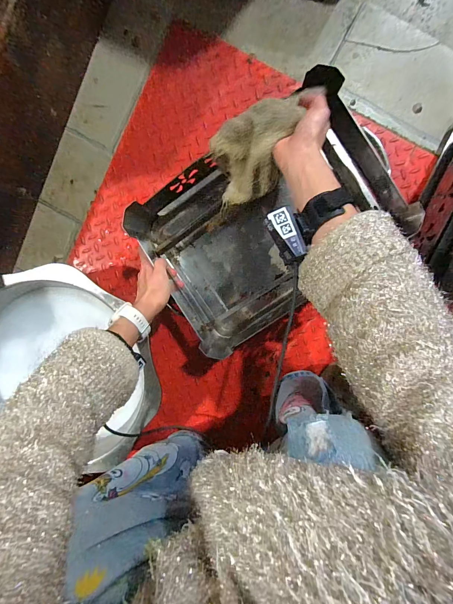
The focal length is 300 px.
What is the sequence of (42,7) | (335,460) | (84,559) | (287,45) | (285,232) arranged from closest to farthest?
(335,460)
(84,559)
(285,232)
(42,7)
(287,45)

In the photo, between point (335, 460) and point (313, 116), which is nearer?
point (335, 460)

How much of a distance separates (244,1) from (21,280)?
2.133ft

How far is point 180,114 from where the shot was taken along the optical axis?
55.3 cm

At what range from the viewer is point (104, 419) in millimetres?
368

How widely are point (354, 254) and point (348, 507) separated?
0.232 metres

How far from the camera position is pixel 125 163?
0.569 meters

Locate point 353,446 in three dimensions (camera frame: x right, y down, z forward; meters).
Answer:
(0.094, 0.106, 0.217)

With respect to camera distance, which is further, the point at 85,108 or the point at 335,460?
the point at 85,108

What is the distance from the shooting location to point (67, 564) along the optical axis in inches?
9.76

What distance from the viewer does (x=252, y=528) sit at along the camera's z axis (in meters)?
0.187

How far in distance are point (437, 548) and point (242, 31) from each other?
0.725 m

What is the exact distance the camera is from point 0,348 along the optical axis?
0.558m

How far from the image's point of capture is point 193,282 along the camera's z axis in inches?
23.25

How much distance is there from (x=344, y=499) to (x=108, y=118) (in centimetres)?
66.9

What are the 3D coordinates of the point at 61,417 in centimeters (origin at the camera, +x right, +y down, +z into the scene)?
(-16.8, 11.8, 30.0)

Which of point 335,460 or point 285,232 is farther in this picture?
point 285,232

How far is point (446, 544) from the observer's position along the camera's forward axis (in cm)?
12.8

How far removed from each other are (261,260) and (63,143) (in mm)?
447

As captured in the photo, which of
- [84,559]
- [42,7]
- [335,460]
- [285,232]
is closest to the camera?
[335,460]

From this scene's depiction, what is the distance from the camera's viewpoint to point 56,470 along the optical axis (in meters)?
0.274

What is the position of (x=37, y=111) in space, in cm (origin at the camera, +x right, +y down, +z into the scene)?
(-32.2, -32.5, 50.3)

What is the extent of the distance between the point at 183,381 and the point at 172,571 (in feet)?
1.358
